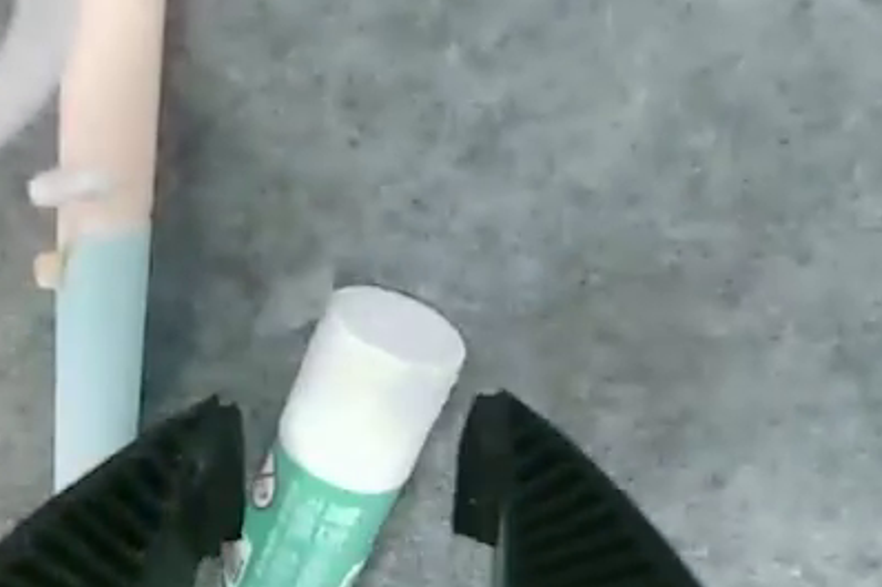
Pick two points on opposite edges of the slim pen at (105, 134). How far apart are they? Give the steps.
True span ≈ 1.2 cm
Edge pixels: (61, 132), (156, 137)
Apparent span = √((156 - 61)² + (137 - 132)²) = 95 px
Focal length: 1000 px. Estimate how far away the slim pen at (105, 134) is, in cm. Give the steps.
Depth = focal length × true span / apparent span = 1000 × 1.2 / 95 = 12.6 cm
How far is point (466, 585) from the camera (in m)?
0.165
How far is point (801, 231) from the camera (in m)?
0.134
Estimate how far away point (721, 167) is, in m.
0.131
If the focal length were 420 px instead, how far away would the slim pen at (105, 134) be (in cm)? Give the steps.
Depth = focal length × true span / apparent span = 420 × 1.2 / 95 = 5.3 cm
